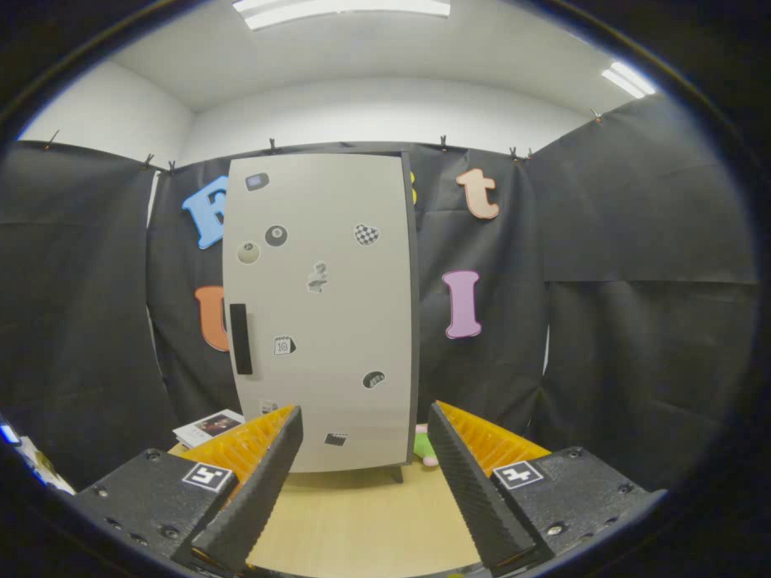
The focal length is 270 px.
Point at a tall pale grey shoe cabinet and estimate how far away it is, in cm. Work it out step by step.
Location: (320, 307)
Edge pixels: (222, 313), (417, 307)
Size in the image = sqrt((417 - 222)^2 + (313 - 307)^2) = 195 px
Real size: about 29.0 cm
Depth = focal length * real size / size in the image = 270 * 29.0 / 195 = 40.2 cm
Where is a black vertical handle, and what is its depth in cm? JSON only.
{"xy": [241, 337], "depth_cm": 35.7}
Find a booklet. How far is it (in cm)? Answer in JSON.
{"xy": [209, 427], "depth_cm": 68.7}
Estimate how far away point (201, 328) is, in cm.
96.2
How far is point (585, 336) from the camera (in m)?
0.71
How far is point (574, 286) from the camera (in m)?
0.76
